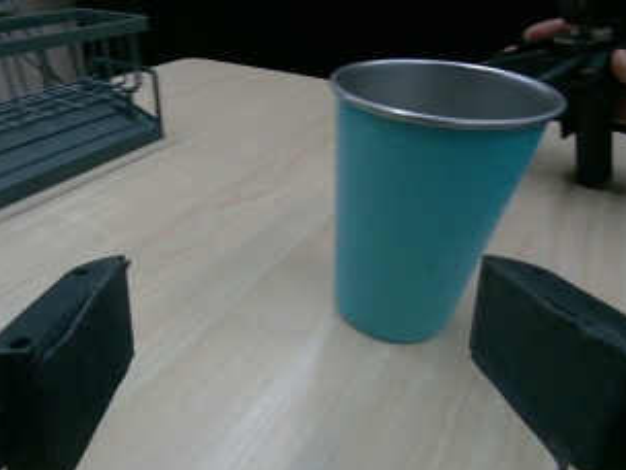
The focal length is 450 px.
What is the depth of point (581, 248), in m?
0.286
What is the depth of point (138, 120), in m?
0.411
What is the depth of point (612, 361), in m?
0.063
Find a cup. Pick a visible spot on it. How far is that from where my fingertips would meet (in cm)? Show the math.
Where the fingertips would meet: at (303, 277), depth ~ 11.4 cm
Cup: at (421, 196), depth ~ 16.3 cm
Forward = object depth - fingertip depth = 16.3 - 11.4 = 4.9 cm
Right of the fingertips ~ 4.7 cm
Down from the fingertips ~ -2.6 cm
Total distance = sqrt(forward**2 + right**2 + down**2) = sqrt(4.9**2 + 4.7**2 + (-2.6)**2) = 7.3 cm
